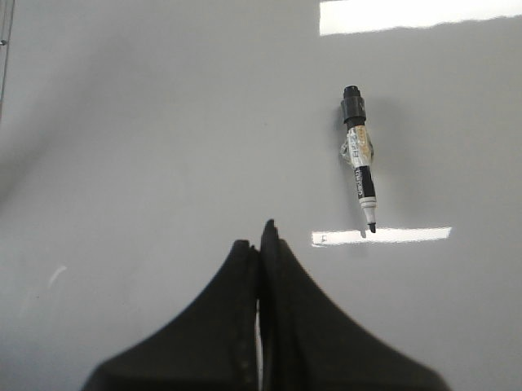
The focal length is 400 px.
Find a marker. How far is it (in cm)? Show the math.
Position in the image: (357, 151)
Edges: (351, 85), (361, 208)
Apparent span = sqrt((361 - 351)^2 + (208 - 85)^2) = 123 px
True span: about 11.2 cm
Distance from the camera = focal length * true span / apparent span = 400 * 11.2 / 123 = 36.4 cm
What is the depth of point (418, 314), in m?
0.34
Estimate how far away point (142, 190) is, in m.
0.39
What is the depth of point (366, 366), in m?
0.06
